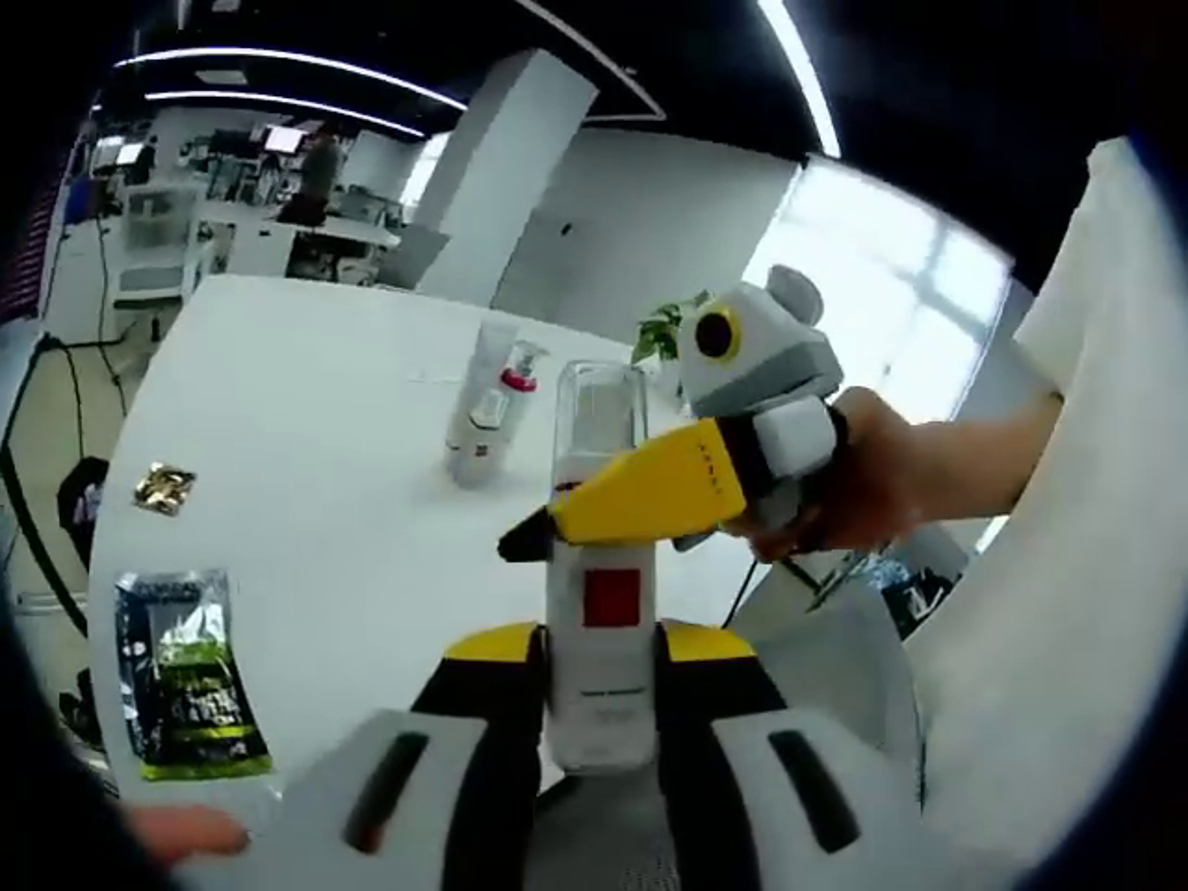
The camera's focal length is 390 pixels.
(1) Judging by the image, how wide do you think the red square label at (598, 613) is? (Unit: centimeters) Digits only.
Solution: 1.5
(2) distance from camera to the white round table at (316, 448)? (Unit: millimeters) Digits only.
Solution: 352
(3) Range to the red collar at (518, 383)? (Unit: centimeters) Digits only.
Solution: 42.9
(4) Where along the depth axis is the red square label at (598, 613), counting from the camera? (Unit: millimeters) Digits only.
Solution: 97
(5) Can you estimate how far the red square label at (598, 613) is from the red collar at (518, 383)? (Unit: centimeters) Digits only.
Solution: 36.2
